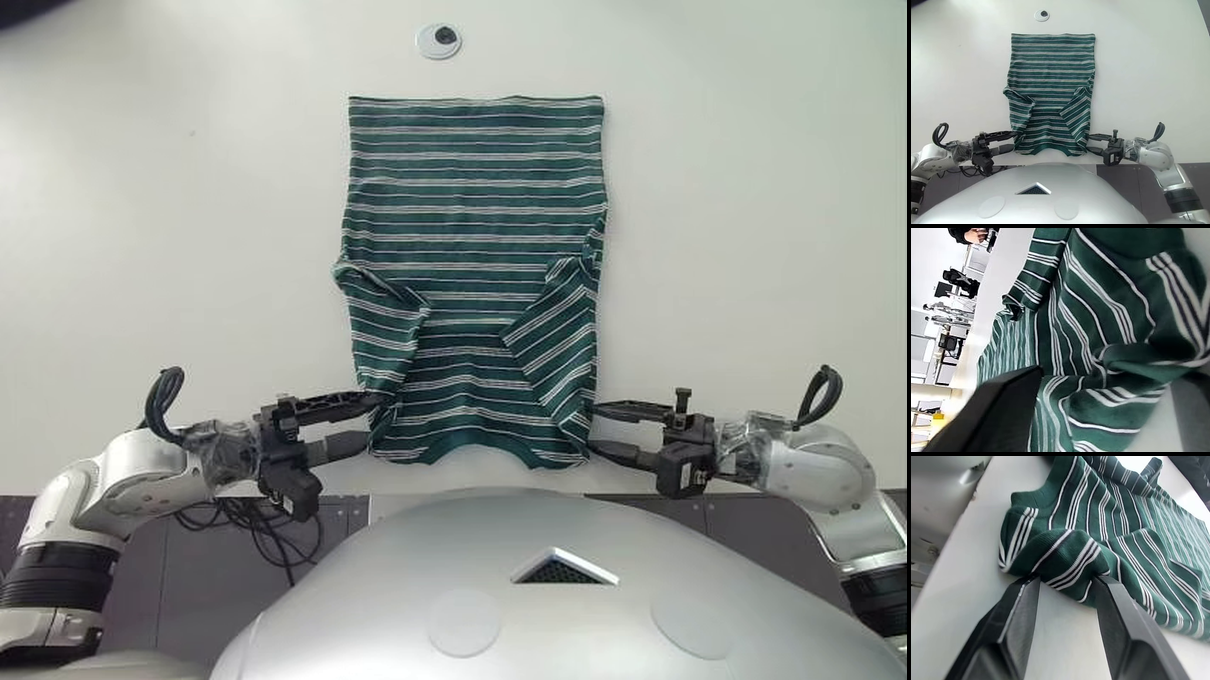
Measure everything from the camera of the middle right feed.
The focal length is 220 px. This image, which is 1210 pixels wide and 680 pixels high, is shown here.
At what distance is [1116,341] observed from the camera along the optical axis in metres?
0.115

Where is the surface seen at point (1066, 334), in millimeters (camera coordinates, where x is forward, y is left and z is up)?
(172, -5, 4)

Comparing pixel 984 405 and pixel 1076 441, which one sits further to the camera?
pixel 1076 441

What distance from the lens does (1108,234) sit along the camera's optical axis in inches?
5.40

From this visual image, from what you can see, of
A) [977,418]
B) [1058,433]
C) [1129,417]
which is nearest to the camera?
[977,418]

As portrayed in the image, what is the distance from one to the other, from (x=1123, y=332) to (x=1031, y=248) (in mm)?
207

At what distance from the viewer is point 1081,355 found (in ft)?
0.489

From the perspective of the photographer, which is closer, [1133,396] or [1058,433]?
[1133,396]

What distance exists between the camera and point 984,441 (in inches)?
2.48

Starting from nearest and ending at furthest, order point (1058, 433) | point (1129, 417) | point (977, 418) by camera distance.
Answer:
point (977, 418), point (1129, 417), point (1058, 433)

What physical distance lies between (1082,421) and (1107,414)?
0.54 inches

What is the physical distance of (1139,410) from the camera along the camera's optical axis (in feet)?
0.299

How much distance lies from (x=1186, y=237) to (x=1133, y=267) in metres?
0.031

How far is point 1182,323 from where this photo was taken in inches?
3.10

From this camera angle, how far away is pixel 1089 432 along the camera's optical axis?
0.339 feet

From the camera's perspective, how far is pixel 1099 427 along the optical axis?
0.326ft

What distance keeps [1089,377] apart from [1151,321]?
4.3 cm

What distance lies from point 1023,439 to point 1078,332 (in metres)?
0.088

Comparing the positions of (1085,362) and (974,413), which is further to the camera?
(1085,362)

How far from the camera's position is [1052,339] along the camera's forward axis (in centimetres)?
19.1

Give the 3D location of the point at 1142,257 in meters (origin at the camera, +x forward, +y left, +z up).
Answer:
(0.110, -0.042, 0.042)

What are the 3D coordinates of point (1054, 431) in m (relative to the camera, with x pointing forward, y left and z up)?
(0.135, 0.003, -0.055)
